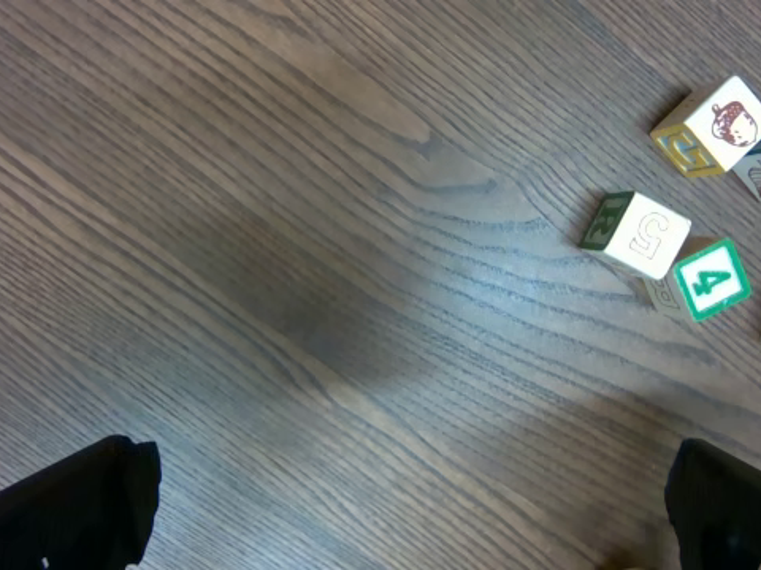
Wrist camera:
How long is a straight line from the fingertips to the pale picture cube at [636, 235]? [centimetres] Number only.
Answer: 17.8
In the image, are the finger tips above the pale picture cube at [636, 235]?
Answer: no
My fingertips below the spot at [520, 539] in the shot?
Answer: no
